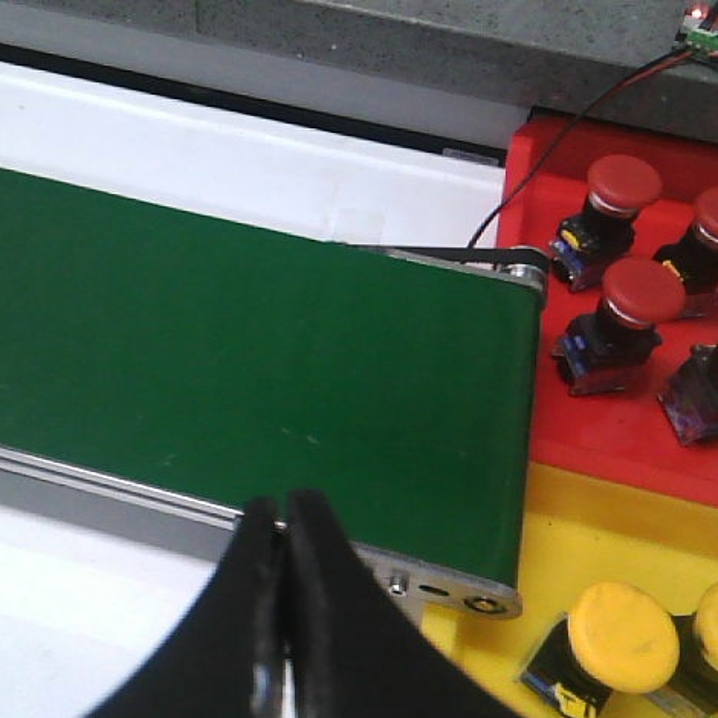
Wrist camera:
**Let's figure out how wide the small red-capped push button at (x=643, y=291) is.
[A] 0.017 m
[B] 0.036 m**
B

